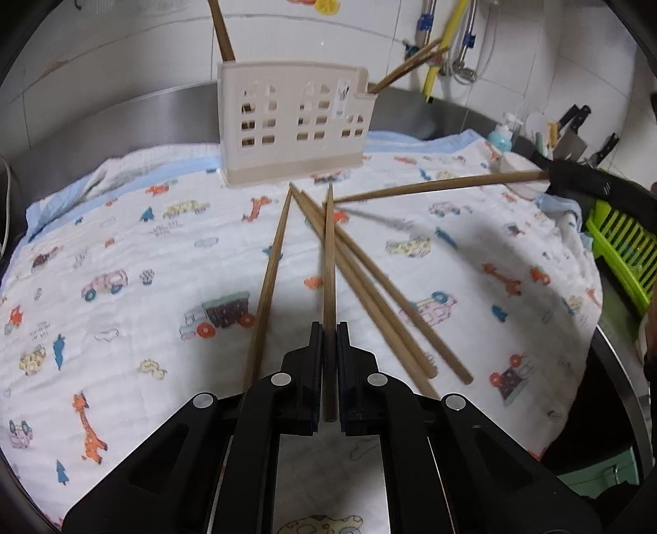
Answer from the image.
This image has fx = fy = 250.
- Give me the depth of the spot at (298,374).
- The spot at (298,374) sits about 8.6 cm away.
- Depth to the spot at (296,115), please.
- 23.4 cm.
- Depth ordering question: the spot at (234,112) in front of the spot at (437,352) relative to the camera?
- no
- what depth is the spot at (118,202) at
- It's 22.0 cm away.
